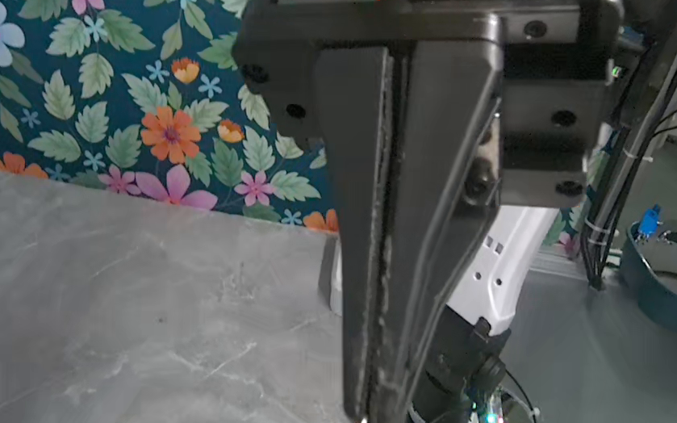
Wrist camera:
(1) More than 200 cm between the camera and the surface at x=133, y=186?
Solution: No
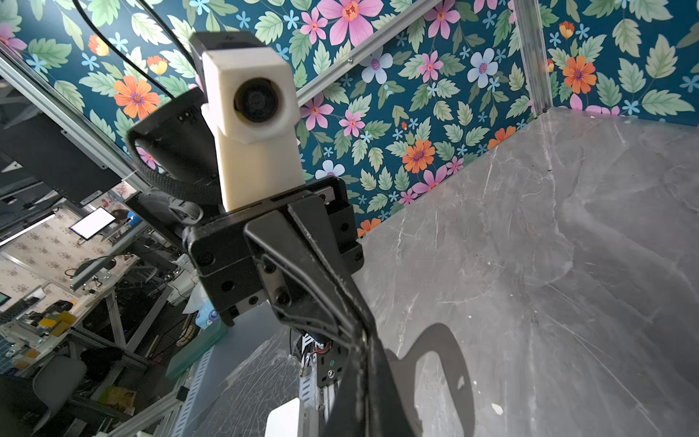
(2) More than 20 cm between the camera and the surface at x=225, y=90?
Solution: No
